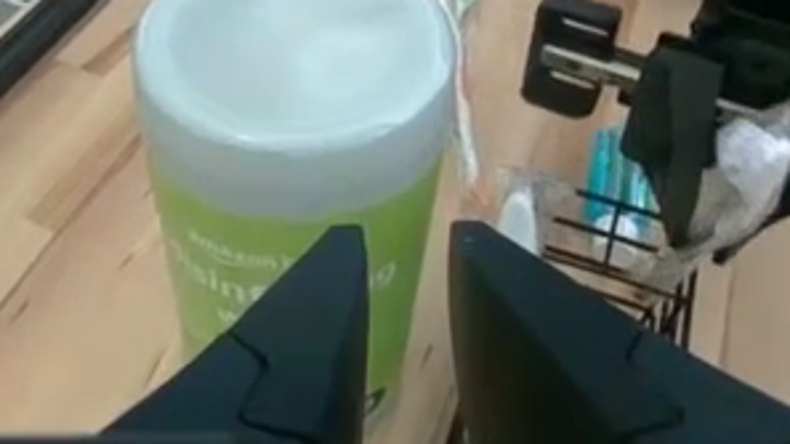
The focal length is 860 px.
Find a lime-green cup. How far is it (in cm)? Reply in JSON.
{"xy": [291, 41], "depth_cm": 27.7}
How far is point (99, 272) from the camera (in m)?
0.463
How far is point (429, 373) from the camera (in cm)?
42.5
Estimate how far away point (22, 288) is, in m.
0.454
